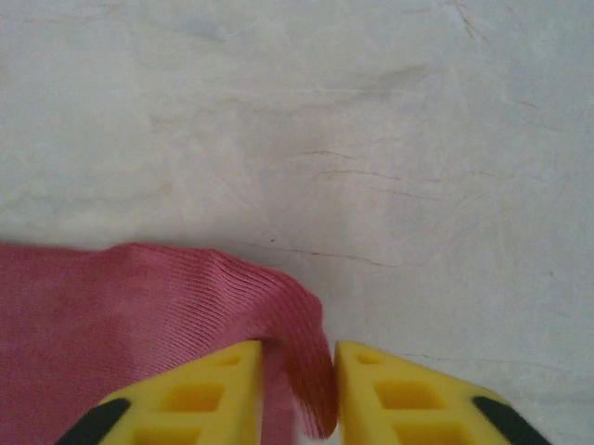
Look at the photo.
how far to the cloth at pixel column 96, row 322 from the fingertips approx. 81 mm
